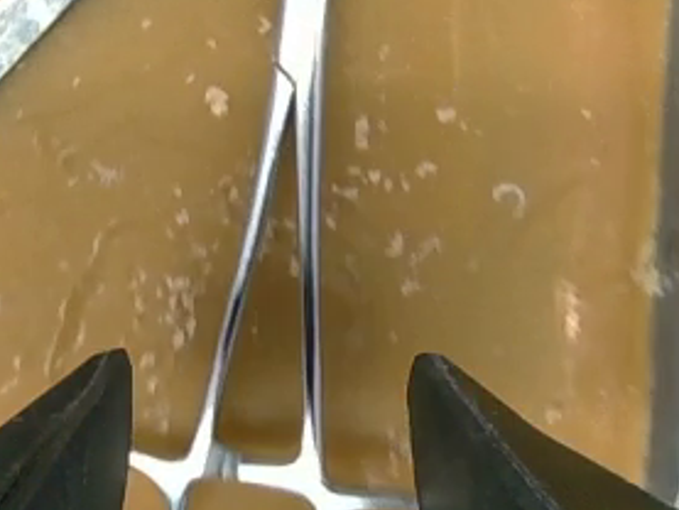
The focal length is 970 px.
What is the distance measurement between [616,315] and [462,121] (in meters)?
0.044

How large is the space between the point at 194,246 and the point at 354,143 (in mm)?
33

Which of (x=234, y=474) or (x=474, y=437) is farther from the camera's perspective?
(x=234, y=474)

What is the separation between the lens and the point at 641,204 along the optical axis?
6.51 inches

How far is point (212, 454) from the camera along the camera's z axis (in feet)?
0.584

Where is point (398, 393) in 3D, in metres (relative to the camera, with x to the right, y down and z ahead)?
(0.010, 0.025, 0.176)

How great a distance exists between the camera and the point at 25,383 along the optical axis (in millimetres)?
174

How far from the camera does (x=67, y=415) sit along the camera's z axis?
0.368 feet

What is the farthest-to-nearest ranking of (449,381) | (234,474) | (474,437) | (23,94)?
(234,474) > (23,94) > (449,381) > (474,437)

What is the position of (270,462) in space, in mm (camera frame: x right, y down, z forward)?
(-13, 39, 179)

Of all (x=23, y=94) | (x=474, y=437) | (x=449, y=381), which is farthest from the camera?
(x=23, y=94)

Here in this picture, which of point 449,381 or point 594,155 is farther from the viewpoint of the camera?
point 594,155

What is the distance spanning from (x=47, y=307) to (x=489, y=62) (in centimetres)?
8.7

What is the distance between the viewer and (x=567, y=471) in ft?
0.321

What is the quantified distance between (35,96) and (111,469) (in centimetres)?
6.5

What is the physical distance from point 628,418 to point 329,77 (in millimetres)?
81

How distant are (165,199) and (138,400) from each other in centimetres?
3.9

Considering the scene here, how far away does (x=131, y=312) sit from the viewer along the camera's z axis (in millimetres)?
170

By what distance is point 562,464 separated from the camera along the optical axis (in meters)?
0.100

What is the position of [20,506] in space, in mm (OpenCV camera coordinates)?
(-29, 23, 86)

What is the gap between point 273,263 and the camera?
0.168 meters

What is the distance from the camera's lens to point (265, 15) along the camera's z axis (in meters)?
0.155

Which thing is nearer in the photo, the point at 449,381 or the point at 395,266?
the point at 449,381
